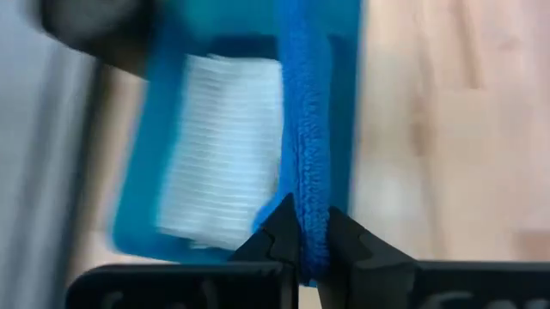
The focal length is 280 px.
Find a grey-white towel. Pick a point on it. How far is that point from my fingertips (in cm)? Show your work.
Where the fingertips would meet: at (303, 206), depth ≈ 11.0 cm
Grey-white towel: at (225, 146), depth ≈ 25.3 cm
Forward = object depth − fingertip depth = 25.3 − 11.0 = 14.3 cm
Right of the fingertips ≈ -5.7 cm
Down from the fingertips ≈ -2.9 cm
Straight-line distance = √(forward² + right² + down²) = √(14.3² + (-5.7)² + (-2.9)²) = 15.7 cm
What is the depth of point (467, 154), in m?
0.24
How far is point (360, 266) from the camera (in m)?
0.06
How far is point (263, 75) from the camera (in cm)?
25.8
